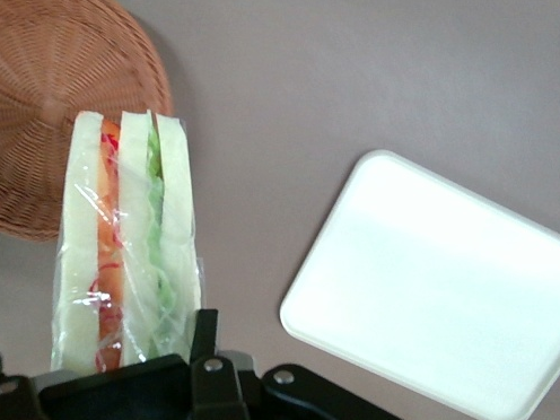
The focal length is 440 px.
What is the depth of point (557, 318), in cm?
57.4
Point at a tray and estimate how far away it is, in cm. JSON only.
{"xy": [453, 290], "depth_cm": 56.8}
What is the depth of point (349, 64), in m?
0.515
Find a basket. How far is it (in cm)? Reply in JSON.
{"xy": [12, 94], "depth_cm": 51.3}
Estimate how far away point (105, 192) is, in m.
0.160
